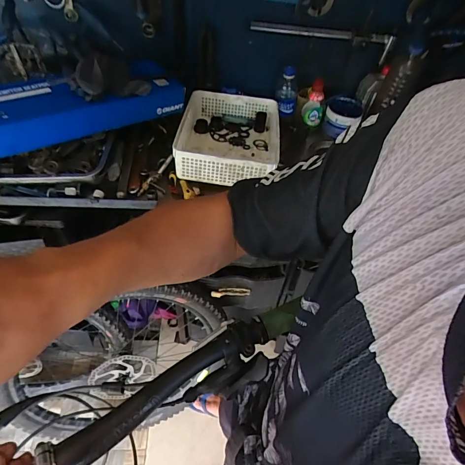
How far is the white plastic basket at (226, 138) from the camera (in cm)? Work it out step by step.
Edges: (172, 143), (279, 143)
True size ≈ 29.0 cm
Apparent size = 279 − 172 = 107 px
Focal length ≈ 350 px
Depth = focal length × true size / apparent size = 350 × 29.0 / 107 = 94.9 cm
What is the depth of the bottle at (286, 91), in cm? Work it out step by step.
Edges: (286, 66), (286, 118)
True size ≈ 15.5 cm
Apparent size = 118 − 66 = 52 px
Depth = focal length × true size / apparent size = 350 × 15.5 / 52 = 104.3 cm
